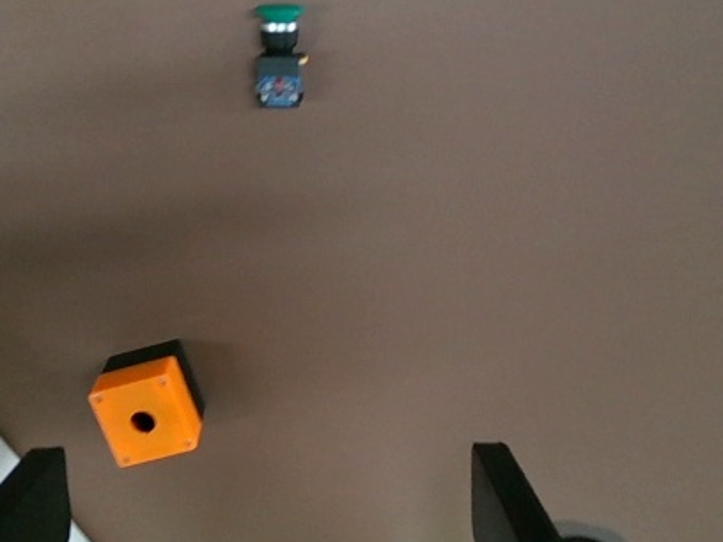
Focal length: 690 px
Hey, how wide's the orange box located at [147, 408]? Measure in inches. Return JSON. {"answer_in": 3.6}
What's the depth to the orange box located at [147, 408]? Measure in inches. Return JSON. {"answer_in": 23.1}
